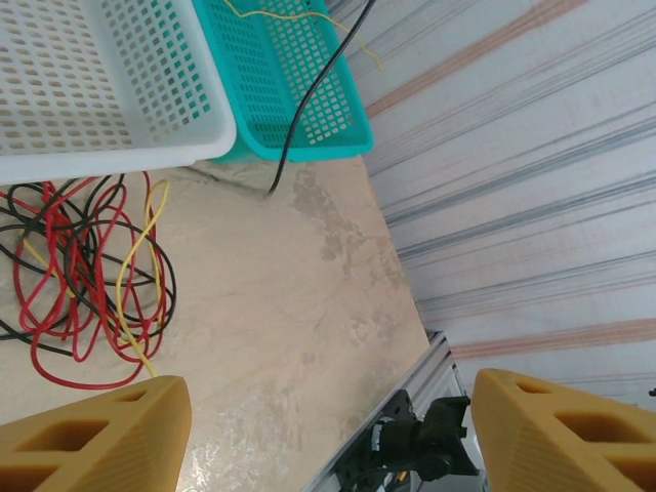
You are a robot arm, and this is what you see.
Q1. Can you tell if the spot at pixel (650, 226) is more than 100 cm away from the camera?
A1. No

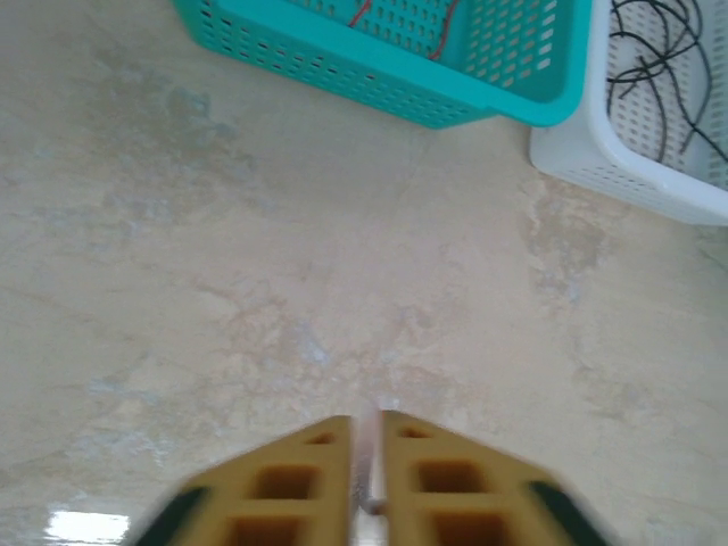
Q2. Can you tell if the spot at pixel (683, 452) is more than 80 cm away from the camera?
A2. No

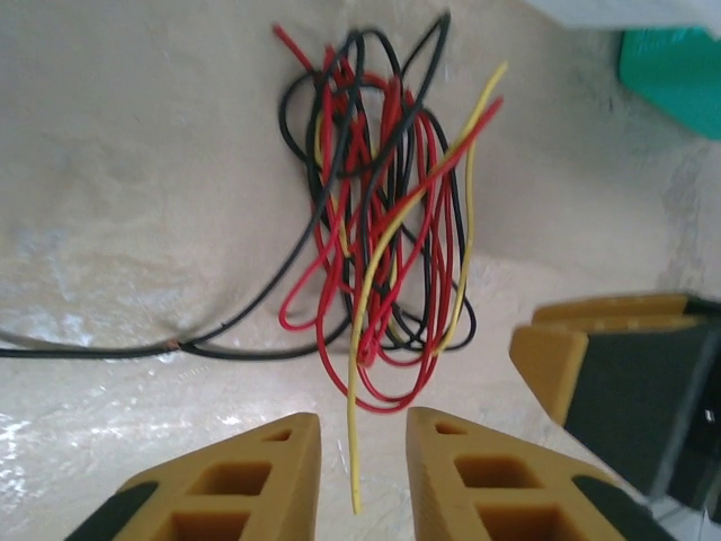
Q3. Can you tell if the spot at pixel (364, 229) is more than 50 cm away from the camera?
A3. No

